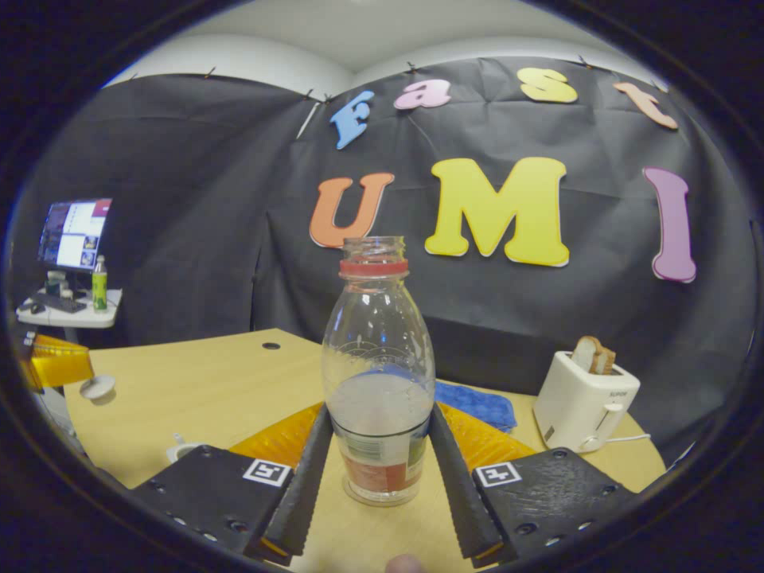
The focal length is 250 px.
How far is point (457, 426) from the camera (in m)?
0.106
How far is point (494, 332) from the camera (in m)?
0.546
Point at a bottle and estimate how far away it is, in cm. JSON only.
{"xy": [377, 347], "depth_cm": 10.5}
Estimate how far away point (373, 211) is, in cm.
79.8
